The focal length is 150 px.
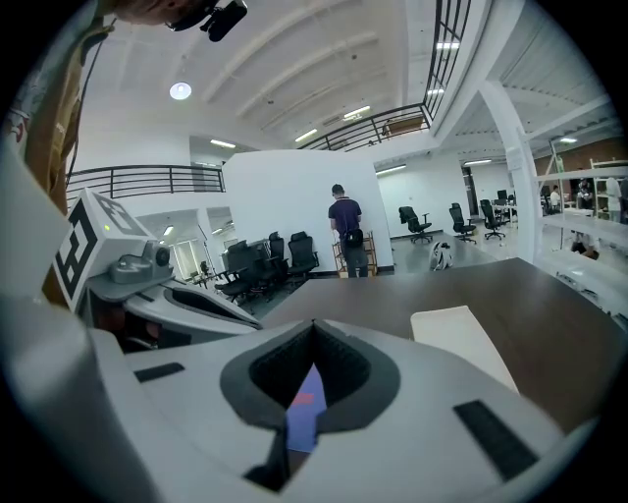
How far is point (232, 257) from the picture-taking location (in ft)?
9.133

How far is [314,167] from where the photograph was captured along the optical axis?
2710 millimetres

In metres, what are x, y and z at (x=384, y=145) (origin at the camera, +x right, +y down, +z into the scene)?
(1.814, -2.652, 3.140)

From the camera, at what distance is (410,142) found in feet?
9.377

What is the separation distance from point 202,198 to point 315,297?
14.568ft

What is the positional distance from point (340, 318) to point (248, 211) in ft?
12.862

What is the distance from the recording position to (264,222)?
3.556 metres

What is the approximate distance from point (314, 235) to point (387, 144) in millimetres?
3021

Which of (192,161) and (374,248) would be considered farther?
(192,161)

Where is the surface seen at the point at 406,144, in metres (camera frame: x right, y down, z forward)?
(2.352, -2.631, 2.915)

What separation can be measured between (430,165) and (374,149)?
219.6cm

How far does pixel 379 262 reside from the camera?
2595 millimetres

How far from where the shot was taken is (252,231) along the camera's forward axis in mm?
3810

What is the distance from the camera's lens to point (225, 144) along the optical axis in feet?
16.603

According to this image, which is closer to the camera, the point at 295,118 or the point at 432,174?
the point at 432,174

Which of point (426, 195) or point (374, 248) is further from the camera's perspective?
point (426, 195)

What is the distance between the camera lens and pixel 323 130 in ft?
19.427

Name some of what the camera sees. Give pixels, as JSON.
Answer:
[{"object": "box", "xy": [461, 338]}]
